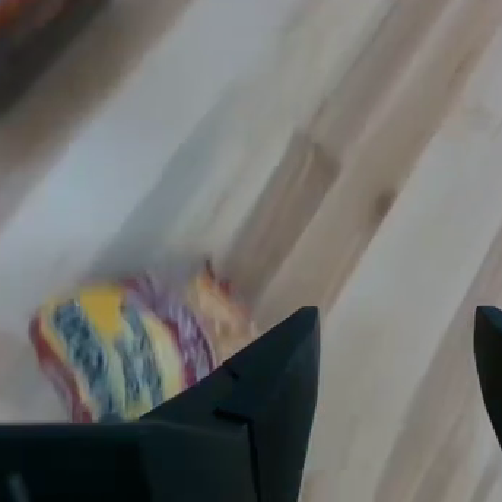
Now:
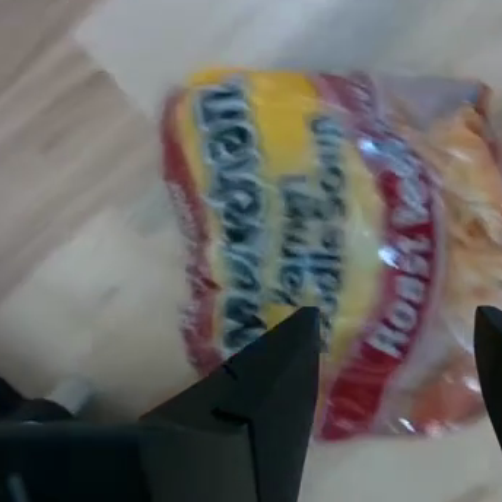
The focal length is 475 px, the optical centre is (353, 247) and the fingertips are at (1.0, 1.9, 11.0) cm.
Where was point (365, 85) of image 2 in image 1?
[144, 277]
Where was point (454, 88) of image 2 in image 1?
[192, 263]
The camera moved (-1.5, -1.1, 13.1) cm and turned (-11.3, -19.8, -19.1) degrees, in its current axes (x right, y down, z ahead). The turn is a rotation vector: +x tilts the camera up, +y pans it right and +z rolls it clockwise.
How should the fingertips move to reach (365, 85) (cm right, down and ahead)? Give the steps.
Match in image 1: (144, 277)
Lens distortion: small
With the camera's turn undone = (144, 277) rotated by (11.3, 19.8, 19.1) degrees = (333, 146)
Disparity in y = 146 − 85 = 61 px
Pixels from centre = 146 − 247 = -101 px
Depth = (focal length × move down − pixels from centre × move ahead) ÷ disparity = (475 × (-1.1) − (-101) × 13.1) ÷ 61 = (-522.5 − (-1323.1)) ÷ 61 = 800.6 ÷ 61 = 13.1 cm
Right of the camera = (x − centre x) × depth ÷ focal length = (365 − 353) × 13.1 ÷ 475 = 0.3 cm
Down from the camera = (y − centre y) × depth ÷ focal length = (85 − 247) × 13.1 ÷ 475 = -4.5 cm
From the fingertips = (right, down, depth) − fingertips = (0.3, -4.5, 13.1) − (1.0, 1.9, 11.0) = (-0.7, -6.4, 2.1) cm
Between the fingers? no
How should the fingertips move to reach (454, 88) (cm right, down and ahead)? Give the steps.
Match in image 1: (192, 263)
Lens distortion: small
With the camera's turn undone = (192, 263) rotated by (11.3, 19.8, 19.1) degrees = (377, 146)
Disparity in x = 377 − 454 = -77 px
Pixels from centre = 377 − 353 = 24 px
Depth = (focal length × move right − pixels from centre × move ahead) ÷ disparity = (475 × (-1.5) − 24 × 13.1) ÷ (-77) = (-712.5 − 314.4) ÷ (-77) = -1026.9 ÷ (-77) = 13.3 cm
Right of the camera = (x − centre x) × depth ÷ focal length = (454 − 353) × 13.3 ÷ 475 = 2.8 cm
Down from the camera = (y − centre y) × depth ÷ focal length = (88 − 247) × 13.3 ÷ 475 = -4.5 cm
From the fingertips = (right, down, depth) − fingertips = (2.8, -4.5, 13.3) − (1.0, 1.9, 11.0) = (1.8, -6.4, 2.3) cm
Between the fingers? no
